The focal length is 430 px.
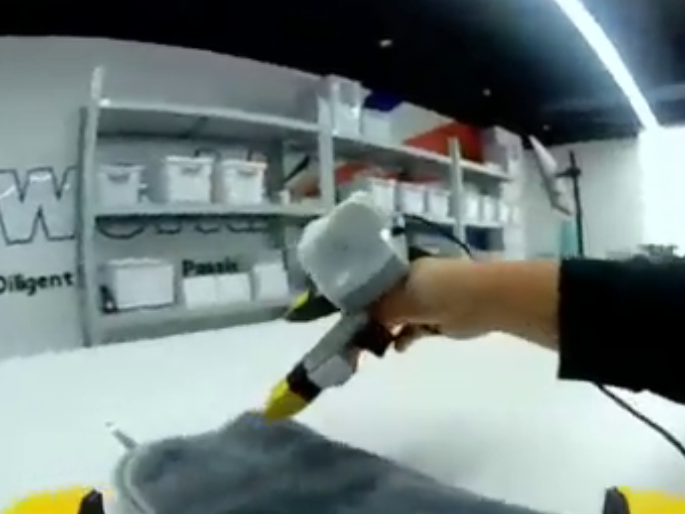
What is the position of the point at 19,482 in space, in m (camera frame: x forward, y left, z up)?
(0.272, 0.308, -0.199)

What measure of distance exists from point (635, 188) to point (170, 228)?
561.9cm

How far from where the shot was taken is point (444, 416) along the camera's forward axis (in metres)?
0.459

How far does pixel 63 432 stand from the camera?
1.320ft

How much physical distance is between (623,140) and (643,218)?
1.183 metres

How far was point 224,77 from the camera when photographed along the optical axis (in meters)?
3.271

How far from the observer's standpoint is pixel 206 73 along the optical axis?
3.168 m

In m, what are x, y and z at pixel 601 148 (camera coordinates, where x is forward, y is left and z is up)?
(5.289, -3.746, 1.697)

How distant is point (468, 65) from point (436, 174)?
4.229 ft

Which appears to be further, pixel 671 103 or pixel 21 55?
pixel 671 103

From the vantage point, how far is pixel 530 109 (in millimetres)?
4926

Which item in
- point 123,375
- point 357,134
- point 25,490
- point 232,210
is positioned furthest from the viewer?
point 357,134

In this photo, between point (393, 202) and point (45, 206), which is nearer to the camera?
point (45, 206)

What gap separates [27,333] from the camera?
219.8cm

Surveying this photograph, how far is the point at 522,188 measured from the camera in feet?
18.992

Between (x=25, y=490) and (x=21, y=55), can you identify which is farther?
(x=21, y=55)

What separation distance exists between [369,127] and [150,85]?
181.7 centimetres

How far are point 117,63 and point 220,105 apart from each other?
941mm

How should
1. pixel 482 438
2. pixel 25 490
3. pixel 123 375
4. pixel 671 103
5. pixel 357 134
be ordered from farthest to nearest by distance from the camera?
1. pixel 671 103
2. pixel 357 134
3. pixel 123 375
4. pixel 482 438
5. pixel 25 490

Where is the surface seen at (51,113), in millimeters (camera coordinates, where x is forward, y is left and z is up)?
(2348, 2003, 1057)

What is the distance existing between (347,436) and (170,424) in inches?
8.51

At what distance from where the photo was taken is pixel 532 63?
376.0 cm

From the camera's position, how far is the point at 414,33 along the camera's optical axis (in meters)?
3.376
